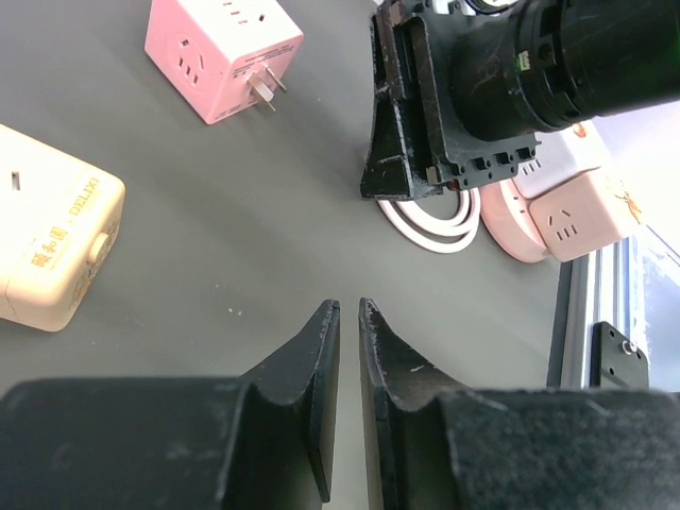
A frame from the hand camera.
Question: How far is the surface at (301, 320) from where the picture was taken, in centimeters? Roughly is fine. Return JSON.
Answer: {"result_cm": 24}

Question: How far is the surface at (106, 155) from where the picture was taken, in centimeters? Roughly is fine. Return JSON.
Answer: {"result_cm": 22}

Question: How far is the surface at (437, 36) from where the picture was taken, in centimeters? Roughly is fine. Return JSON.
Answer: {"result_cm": 20}

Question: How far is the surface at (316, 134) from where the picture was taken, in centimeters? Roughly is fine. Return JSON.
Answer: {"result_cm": 30}

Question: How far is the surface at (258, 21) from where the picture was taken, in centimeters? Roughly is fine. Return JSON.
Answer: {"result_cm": 23}

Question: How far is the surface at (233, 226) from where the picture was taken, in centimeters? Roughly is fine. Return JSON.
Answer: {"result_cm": 24}

